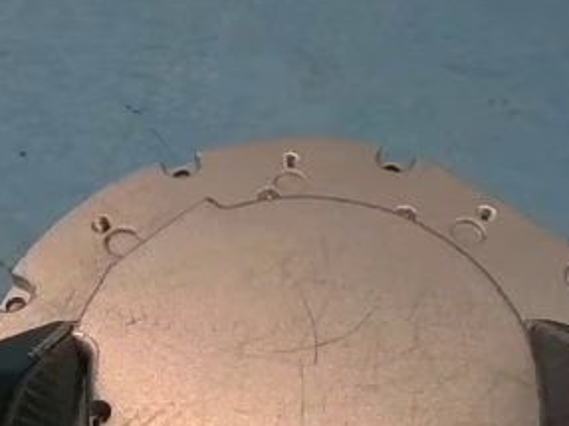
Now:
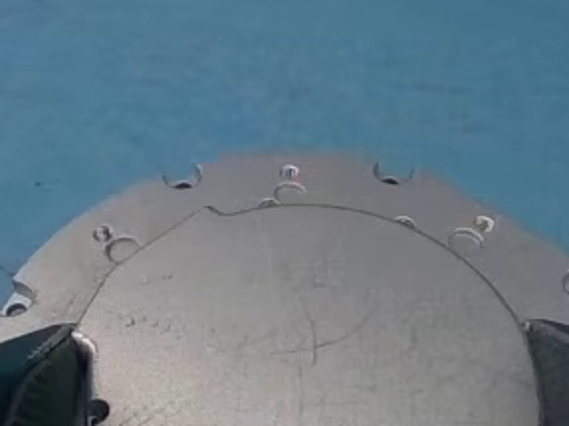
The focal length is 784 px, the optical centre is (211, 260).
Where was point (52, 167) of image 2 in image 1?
[37, 134]
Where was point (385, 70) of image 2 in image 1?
[411, 49]
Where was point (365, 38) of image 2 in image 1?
[388, 15]
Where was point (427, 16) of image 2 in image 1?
out of view
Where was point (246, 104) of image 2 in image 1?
[259, 76]
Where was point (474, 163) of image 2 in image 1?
[513, 153]
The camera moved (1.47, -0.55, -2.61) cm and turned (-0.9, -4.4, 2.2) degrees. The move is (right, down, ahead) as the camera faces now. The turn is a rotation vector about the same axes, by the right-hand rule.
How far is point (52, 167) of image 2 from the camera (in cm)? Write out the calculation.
Match in image 1: (37, 134)
Lens distortion: small
Corrected for the turn = (37, 134) rotated by (0.9, 4.4, -2.2) degrees = (94, 129)
Disparity in x = 94 − 52 = 42 px
Pixels from centre = 94 − 211 = -117 px
Depth = (focal length × move right − pixels from centre × move ahead) ÷ disparity = (784 × 1.47 − (-117) × (-2.61)) ÷ 42 = (1152.48 − 305.37) ÷ 42 = 847.11 ÷ 42 = 20.2 cm
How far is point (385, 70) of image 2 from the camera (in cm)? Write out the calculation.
Match in image 1: (411, 49)
Lens distortion: small
Corrected for the turn = (411, 49) rotated by (0.9, 4.4, -2.2) degrees = (469, 22)
Disparity in x = 469 − 385 = 84 px
Pixels from centre = 469 − 211 = 258 px
Depth = (focal length × move right − pixels from centre × move ahead) ÷ disparity = (784 × 1.47 − 258 × (-2.61)) ÷ 84 = (1152.48 − (-673.38)) ÷ 84 = 1825.86 ÷ 84 = 21.7 cm
